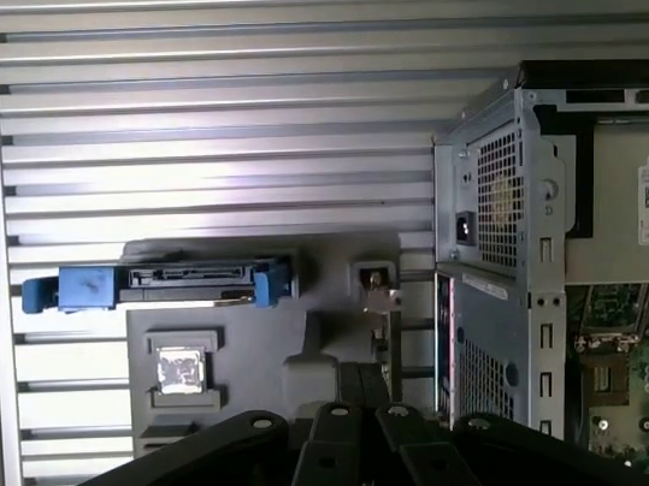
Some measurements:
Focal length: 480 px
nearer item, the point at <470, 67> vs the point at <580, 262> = the point at <580, 262>
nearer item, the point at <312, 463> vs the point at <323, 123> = the point at <312, 463>
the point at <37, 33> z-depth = 0.372 meters
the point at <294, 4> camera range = 0.372 meters
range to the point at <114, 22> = 0.371 meters
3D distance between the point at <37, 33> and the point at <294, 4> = 0.203 meters
